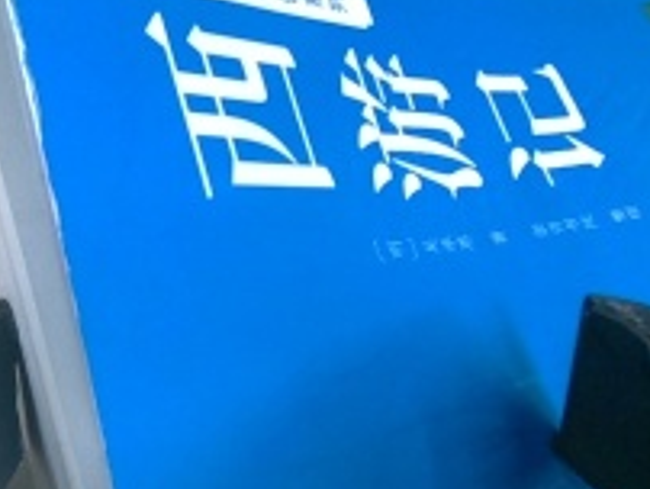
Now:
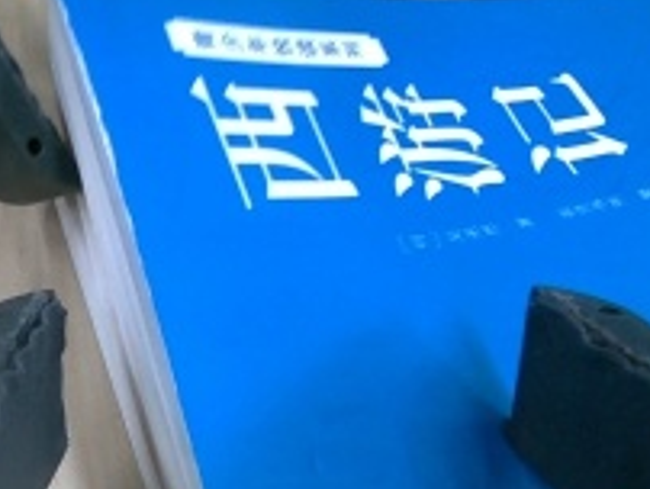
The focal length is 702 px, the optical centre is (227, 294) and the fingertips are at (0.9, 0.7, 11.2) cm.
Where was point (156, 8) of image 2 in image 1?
out of view
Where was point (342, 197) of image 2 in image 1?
[316, 188]
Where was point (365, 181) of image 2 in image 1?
[341, 170]
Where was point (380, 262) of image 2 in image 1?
[352, 270]
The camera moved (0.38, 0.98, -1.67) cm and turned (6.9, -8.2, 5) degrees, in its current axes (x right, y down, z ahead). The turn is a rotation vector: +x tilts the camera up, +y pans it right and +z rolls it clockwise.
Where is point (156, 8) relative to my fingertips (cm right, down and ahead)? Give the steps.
Same point in image 1: out of view, so can't triangulate
Depth by eye ≈ 10.7 cm
Right of the camera = (x - centre x) × depth / focal length = (156 - 227) × 10.7 / 702 = -1.1 cm
Down from the camera = (y - centre y) × depth / focal length = (8 - 294) × 10.7 / 702 = -4.4 cm
Offset = (right, down, depth) - fingertips = (-1.1, -4.4, 10.7) - (0.9, 0.7, 11.2) = (-2.0, -5.1, -0.5) cm
Would closing now pinch that exact spot? no
